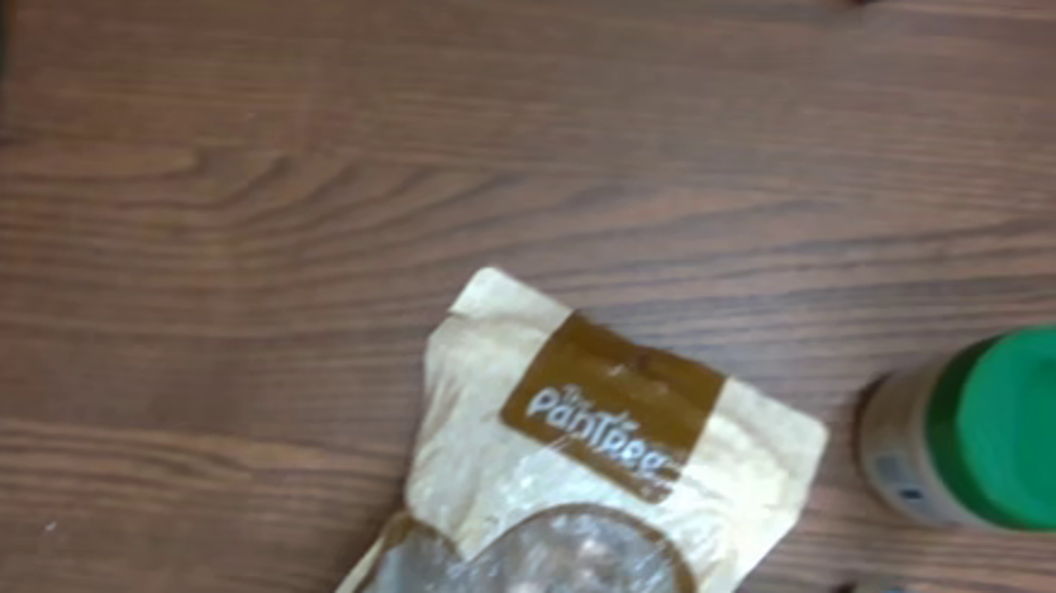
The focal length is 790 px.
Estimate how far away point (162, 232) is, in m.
0.33
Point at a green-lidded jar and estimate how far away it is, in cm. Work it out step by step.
Pixel: (1008, 432)
Endpoints: (1011, 333), (1011, 529)
Size in pixels = 529 − 333 = 196 px
True size ≈ 6.2 cm
Depth = focal length × true size / size in pixels = 790 × 6.2 / 196 = 25.0 cm
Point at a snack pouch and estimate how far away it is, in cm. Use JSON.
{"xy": [613, 473], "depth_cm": 28.7}
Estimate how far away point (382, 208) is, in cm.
33.8
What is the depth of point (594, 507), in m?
0.29
